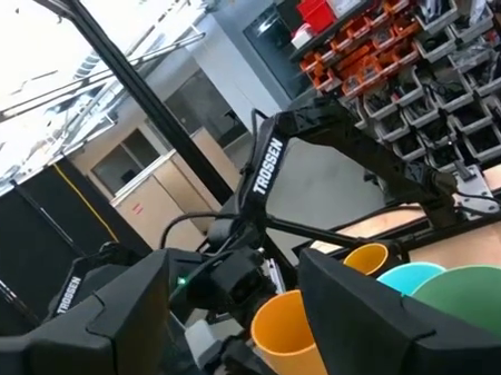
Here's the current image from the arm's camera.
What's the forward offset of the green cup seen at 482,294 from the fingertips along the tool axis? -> 145 millimeters
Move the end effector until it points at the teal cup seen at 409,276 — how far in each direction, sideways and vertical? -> 211 millimeters to the right, 150 millimeters down
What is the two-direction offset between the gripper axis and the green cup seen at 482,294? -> 214 millimeters to the right, 112 millimeters down
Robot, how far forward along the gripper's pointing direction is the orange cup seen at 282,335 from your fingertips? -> 194 millimeters
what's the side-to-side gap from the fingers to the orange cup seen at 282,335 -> 73 millimeters to the right
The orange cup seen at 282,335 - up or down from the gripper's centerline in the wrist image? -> down
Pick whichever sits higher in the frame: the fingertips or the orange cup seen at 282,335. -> the fingertips
